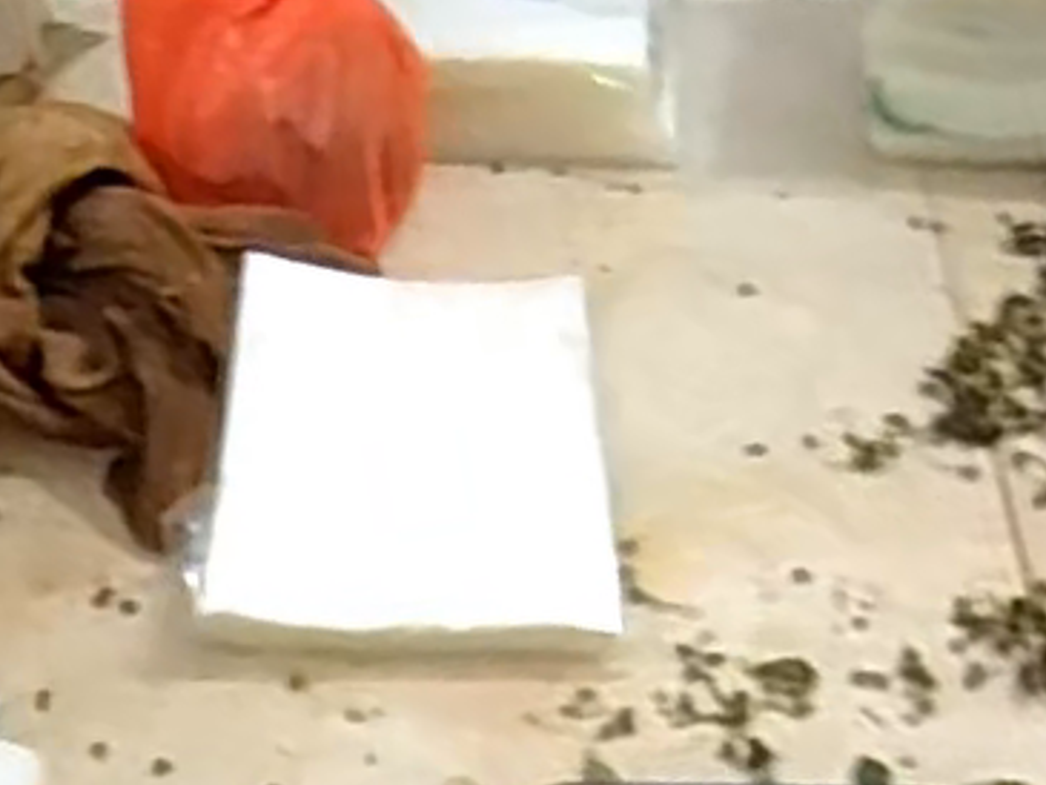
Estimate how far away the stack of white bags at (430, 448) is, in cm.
71.3
